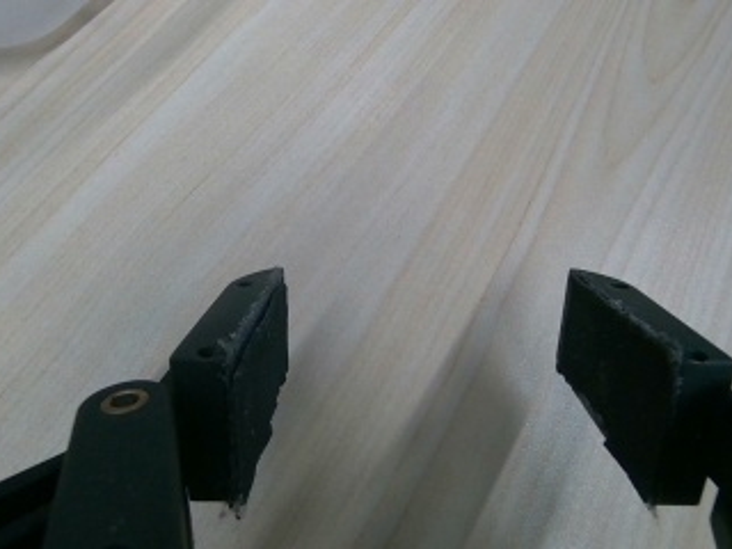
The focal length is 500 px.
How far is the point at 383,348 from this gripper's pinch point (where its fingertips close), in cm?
1.5

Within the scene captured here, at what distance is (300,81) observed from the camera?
0.15m

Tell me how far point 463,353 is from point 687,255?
0.07m

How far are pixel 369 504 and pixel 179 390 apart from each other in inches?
2.28

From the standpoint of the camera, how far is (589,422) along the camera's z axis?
4.55 inches

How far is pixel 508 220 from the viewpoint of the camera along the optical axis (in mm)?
135

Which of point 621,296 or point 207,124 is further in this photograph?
point 207,124

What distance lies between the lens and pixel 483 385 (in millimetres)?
118

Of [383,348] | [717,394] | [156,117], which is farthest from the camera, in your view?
[156,117]

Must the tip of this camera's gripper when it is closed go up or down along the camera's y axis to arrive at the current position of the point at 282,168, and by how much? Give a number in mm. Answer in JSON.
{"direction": "up", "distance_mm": 37}

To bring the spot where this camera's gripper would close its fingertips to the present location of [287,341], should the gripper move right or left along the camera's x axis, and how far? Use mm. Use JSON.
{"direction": "left", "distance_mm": 31}

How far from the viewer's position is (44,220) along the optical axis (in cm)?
12.7

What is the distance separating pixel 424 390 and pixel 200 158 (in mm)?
85

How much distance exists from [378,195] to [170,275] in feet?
0.19

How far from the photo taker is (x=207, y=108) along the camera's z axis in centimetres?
14.3

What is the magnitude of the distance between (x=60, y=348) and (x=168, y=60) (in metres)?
0.09

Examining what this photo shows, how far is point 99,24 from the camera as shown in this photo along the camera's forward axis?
0.498ft

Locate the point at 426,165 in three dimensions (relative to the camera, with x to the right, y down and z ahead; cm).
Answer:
(1.7, -3.1, 14.0)

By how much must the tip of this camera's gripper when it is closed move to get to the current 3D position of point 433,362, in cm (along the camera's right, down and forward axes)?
(0.3, 1.4, 0.6)

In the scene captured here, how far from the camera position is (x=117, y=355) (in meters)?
0.12

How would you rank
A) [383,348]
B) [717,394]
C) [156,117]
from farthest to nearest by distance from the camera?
1. [156,117]
2. [383,348]
3. [717,394]

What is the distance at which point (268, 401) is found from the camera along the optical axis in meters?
0.09

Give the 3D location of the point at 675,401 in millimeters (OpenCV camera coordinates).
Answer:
(42, 17, 66)

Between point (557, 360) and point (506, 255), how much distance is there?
3.0 cm

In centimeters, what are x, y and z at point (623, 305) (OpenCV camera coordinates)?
(4.2, 0.5, 7.9)

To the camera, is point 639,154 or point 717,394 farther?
point 639,154
